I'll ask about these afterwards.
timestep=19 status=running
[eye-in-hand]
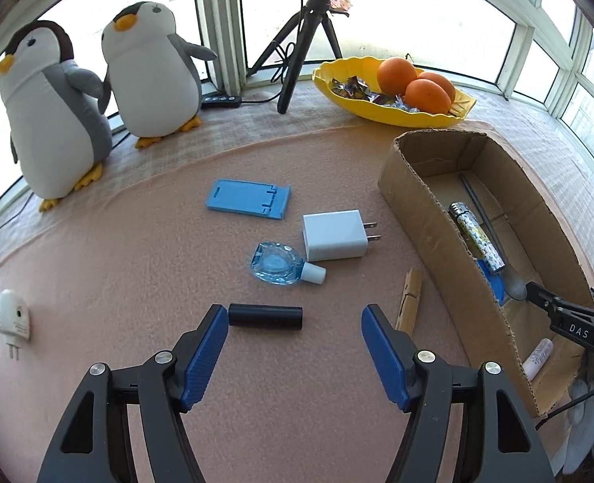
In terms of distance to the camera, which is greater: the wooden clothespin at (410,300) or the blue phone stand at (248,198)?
The blue phone stand sits farther back.
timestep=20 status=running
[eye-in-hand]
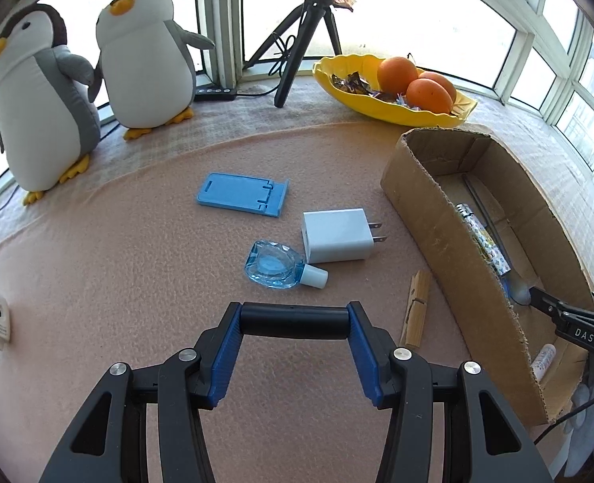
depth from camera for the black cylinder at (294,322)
The black cylinder at (294,322) sits about 107 mm away.
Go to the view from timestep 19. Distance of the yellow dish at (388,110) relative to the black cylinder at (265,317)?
249 mm
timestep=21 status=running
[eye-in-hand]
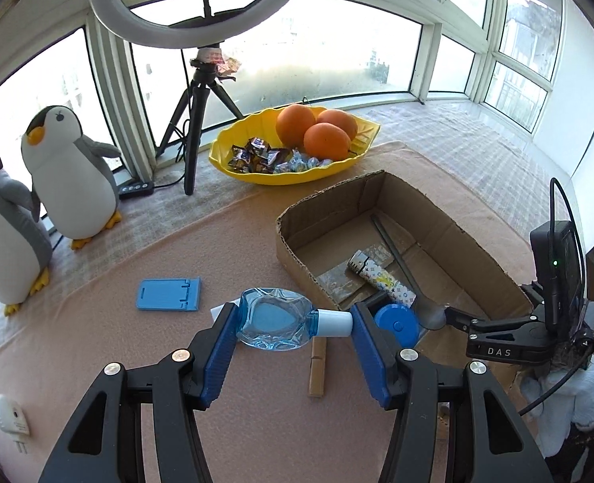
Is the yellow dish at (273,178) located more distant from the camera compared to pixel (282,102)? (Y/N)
N.
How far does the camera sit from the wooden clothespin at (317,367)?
Looks like 187 mm.
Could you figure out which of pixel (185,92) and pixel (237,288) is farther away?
I'd go with pixel (185,92).
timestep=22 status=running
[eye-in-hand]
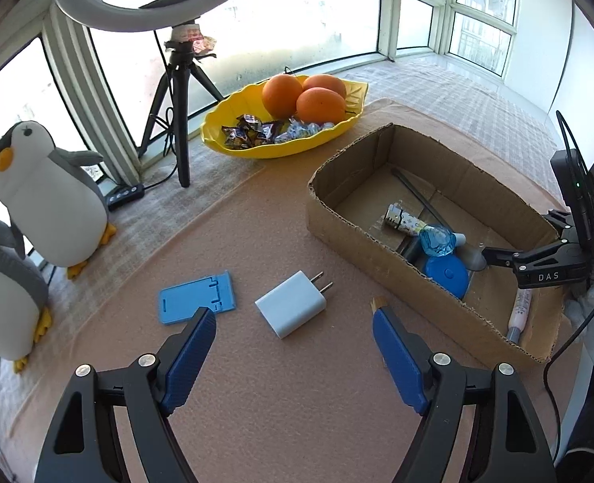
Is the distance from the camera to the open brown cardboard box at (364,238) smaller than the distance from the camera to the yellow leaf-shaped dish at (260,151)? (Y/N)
Y.
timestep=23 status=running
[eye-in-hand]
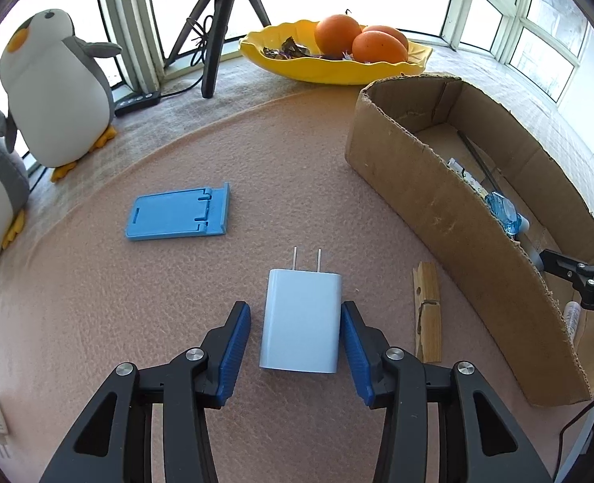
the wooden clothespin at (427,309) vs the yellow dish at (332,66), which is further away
Looks like the yellow dish.
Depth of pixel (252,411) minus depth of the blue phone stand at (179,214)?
-49 mm, approximately.
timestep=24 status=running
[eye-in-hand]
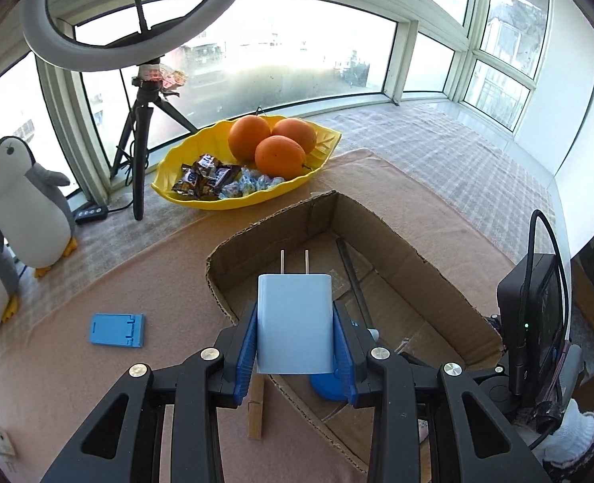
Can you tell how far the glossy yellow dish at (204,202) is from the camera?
254 mm.
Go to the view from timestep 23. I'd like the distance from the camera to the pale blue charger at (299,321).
105 mm from the camera.
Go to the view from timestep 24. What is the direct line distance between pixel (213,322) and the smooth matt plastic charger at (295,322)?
approx 151 mm
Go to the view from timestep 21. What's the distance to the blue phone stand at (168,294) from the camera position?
Approximately 230 mm.
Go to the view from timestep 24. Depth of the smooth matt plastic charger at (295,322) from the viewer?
The smooth matt plastic charger at (295,322) sits about 103 mm away.
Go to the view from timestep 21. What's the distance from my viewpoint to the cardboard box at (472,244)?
I'd estimate 217 mm.
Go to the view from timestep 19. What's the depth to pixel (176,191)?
The depth is 234 mm.
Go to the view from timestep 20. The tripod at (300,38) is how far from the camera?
I'd say 236 mm.
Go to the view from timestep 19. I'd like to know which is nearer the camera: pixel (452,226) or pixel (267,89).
Pixel (452,226) is nearer.
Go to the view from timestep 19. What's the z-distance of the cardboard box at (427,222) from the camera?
Estimated at 163 mm.
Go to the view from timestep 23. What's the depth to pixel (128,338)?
Somewhere near 111 mm.
